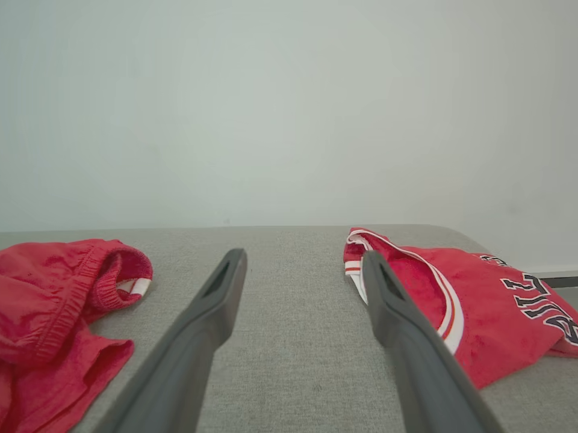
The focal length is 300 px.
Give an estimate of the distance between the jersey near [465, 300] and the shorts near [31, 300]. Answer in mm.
334
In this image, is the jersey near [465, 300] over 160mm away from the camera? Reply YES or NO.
YES
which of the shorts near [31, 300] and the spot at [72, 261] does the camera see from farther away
spot at [72, 261]
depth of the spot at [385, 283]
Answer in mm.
90
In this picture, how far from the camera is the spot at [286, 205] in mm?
731
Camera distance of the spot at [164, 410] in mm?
58
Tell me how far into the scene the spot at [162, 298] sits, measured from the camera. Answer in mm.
292
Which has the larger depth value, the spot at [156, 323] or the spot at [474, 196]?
spot at [474, 196]
